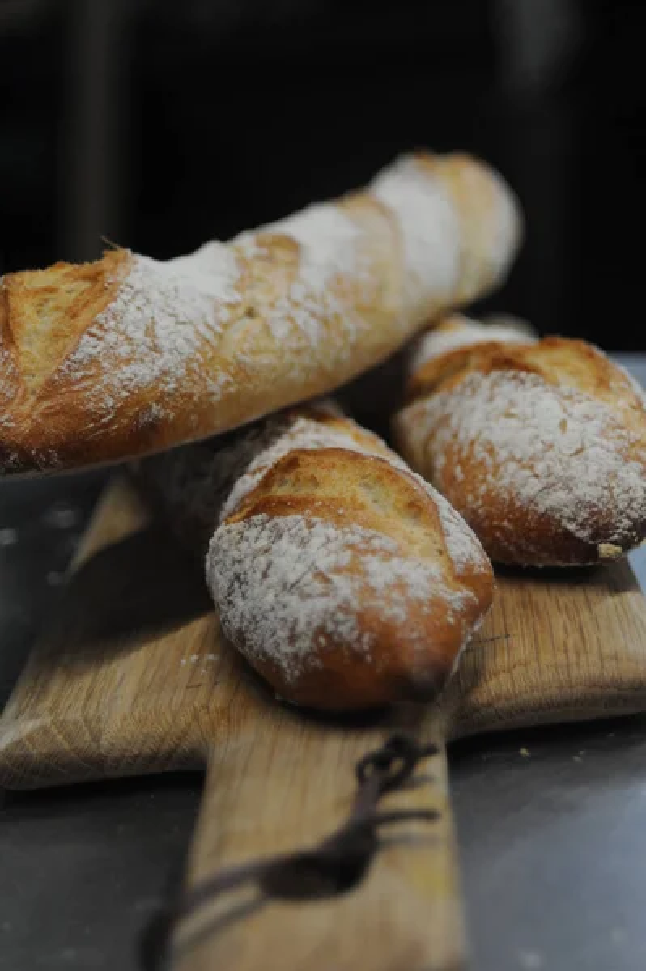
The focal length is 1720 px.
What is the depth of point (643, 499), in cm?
47.8
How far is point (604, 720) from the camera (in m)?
0.447
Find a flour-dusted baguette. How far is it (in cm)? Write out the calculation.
Position in the image: (327, 559)
Edges: (195, 445), (454, 665)
Apparent span = sqrt((454 - 195)^2 + (665 - 445)^2) = 340 px
Real span: about 8.6 cm
Distance from the camera = focal length * real span / apparent span = 1720 * 8.6 / 340 = 43.5 cm
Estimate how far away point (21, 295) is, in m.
0.492
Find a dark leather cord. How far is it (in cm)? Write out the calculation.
Position in the image: (314, 861)
Edges: (143, 962), (434, 751)
Apparent span = sqrt((434 - 143)^2 + (962 - 751)^2) = 359 px
Real span: about 7.6 cm
Distance from the camera = focal length * real span / apparent span = 1720 * 7.6 / 359 = 36.4 cm
